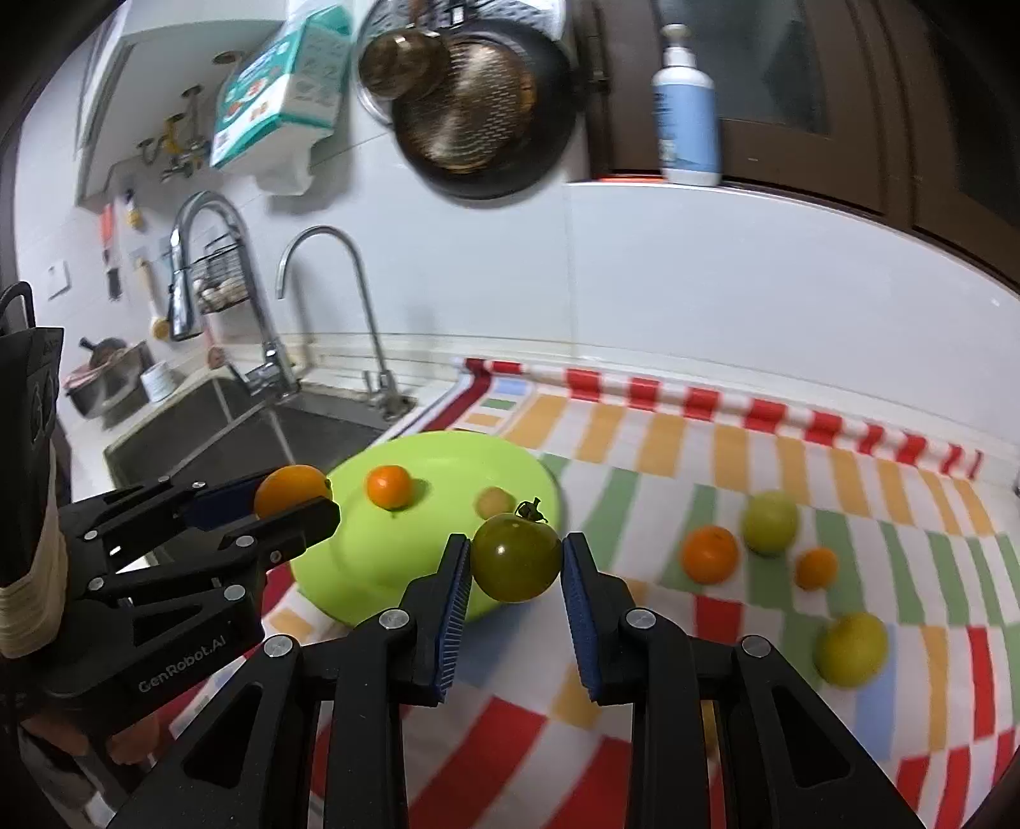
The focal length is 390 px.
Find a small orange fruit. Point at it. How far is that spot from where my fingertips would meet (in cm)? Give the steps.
Where the fingertips would meet: at (519, 547), depth ≈ 12.9 cm
Small orange fruit: at (389, 484), depth ≈ 30.5 cm
Forward = object depth − fingertip depth = 30.5 − 12.9 = 17.6 cm
Right of the fingertips ≈ -10.4 cm
Down from the fingertips ≈ 0.1 cm
Total distance = √(forward² + right² + down²) = √(17.6² + (-10.4)² + 0.1²) = 20.4 cm
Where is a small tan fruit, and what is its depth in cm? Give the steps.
Pixel: (492, 500)
Opposite edges: (474, 506), (512, 495)
Size in pixels = √((512 − 474)² + (506 − 495)²) = 40 px
Physical size ≈ 3.0 cm
Depth = focal length × physical size / size in pixels = 390 × 3.0 / 40 = 29.2 cm
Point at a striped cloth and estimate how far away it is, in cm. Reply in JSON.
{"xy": [637, 459], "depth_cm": 35.9}
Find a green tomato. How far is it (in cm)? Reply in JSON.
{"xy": [516, 556], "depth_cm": 11.0}
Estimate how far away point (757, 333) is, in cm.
34.3
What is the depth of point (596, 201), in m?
0.34
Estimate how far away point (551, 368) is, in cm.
44.9
